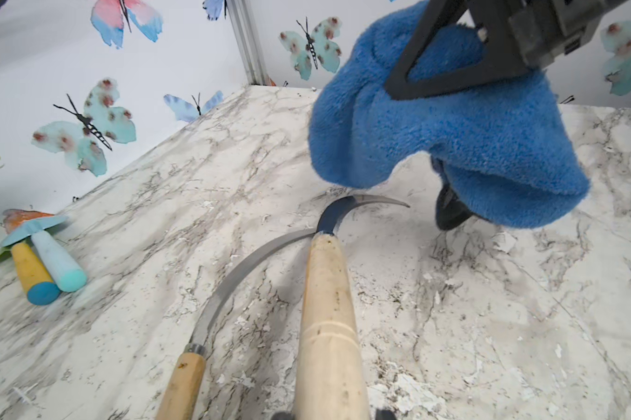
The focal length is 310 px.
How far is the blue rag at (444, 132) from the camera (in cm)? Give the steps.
Real size ~ 15.9 cm
Edges: (341, 68), (569, 211)
Apparent size = sqrt((569 - 341)**2 + (211 - 68)**2) = 269 px
Distance = focal length * real size / apparent size = 310 * 15.9 / 269 = 18.3 cm
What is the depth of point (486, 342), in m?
0.230
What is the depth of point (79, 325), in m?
0.295
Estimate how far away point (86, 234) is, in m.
0.392
